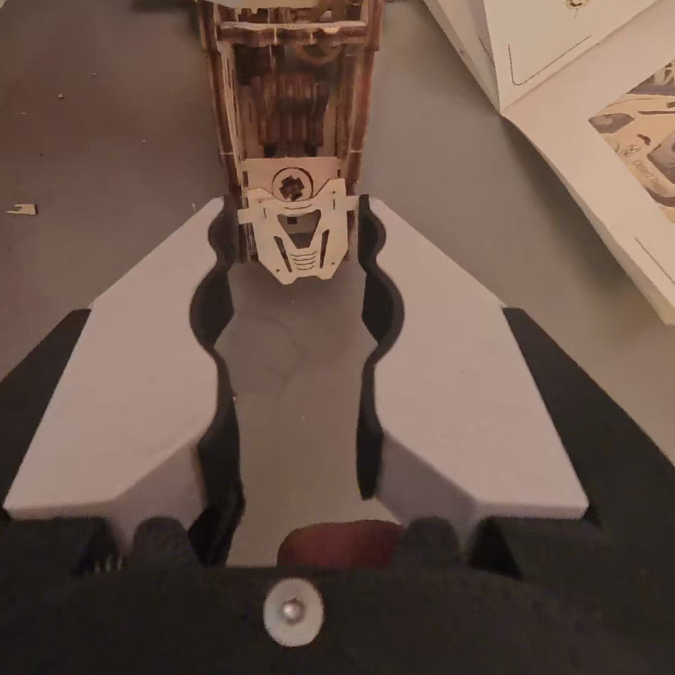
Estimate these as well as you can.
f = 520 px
closer to camera: pixel (x=197, y=336) or pixel (x=420, y=255)?
[a] pixel (x=420, y=255)
[b] pixel (x=197, y=336)
Answer: b
closer to camera: pixel (x=215, y=74) or pixel (x=185, y=335)?
[a] pixel (x=215, y=74)
[b] pixel (x=185, y=335)
Answer: b
closer to camera: pixel (x=226, y=49) or pixel (x=536, y=597)?
[a] pixel (x=226, y=49)
[b] pixel (x=536, y=597)
Answer: b
Guess how far pixel (x=353, y=87) is from the lens.
[a] 7.0 centimeters
[b] 12.4 centimeters
[c] 3.9 centimeters
Answer: b
